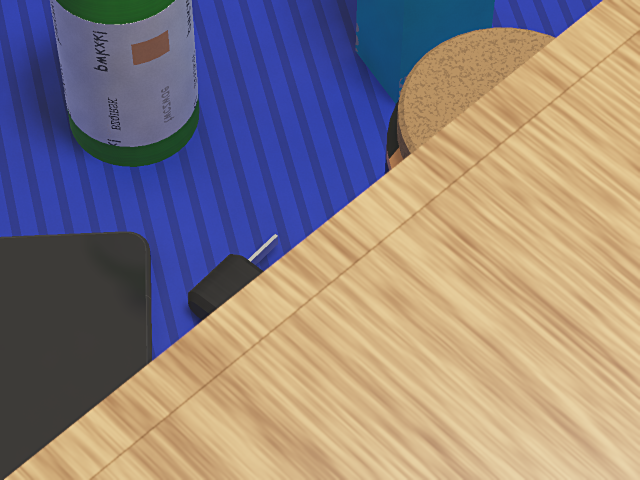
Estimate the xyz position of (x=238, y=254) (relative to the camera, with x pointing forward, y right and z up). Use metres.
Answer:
(0.871, -0.035, -0.006)

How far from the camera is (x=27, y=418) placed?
817 millimetres

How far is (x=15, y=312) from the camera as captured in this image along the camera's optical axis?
0.84 m

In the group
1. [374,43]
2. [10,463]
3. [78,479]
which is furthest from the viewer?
[374,43]

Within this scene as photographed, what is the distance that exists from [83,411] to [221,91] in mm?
177

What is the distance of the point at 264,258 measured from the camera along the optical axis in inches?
34.24

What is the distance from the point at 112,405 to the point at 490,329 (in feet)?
0.23

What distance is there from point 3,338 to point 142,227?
82 millimetres

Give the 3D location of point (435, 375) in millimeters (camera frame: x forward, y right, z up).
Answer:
(358, 20, -24)

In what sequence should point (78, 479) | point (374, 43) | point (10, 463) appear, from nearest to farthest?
point (78, 479) → point (10, 463) → point (374, 43)

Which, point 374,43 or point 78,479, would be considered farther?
point 374,43

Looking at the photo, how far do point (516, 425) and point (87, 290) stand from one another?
515mm

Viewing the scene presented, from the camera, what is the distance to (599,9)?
405 mm

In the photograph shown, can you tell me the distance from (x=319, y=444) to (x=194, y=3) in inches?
24.32

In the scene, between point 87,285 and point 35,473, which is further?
point 87,285

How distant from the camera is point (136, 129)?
874mm

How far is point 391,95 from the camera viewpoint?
0.92 metres

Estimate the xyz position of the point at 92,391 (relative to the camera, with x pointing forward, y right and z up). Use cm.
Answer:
(82.4, -9.2, -6.1)

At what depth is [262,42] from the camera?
3.069 ft

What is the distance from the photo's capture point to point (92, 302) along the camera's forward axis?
847mm

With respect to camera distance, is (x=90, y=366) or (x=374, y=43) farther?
(x=374, y=43)

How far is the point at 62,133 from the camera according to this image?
90.6cm

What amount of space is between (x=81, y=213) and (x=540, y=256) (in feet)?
1.74
